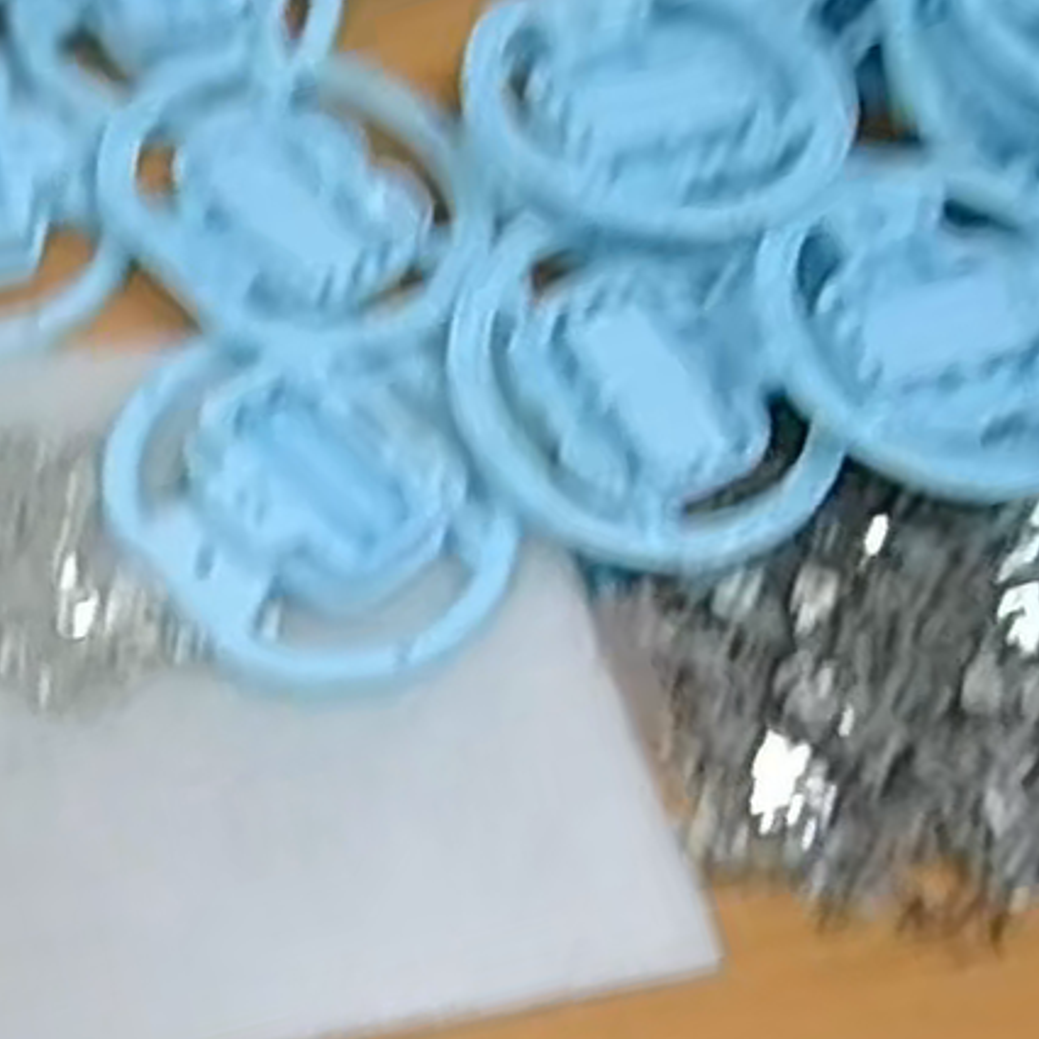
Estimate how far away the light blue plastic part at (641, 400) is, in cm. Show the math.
Opposite edges: (465, 448), (834, 450)
Physical size ≈ 9.7 cm
Size in the image = √((834 - 465)² + (450 - 448)²) = 369 px
Focal length ≈ 1740 px
Distance = focal length · physical size / size in the image = 1740 · 9.7 / 369 = 45.7 cm
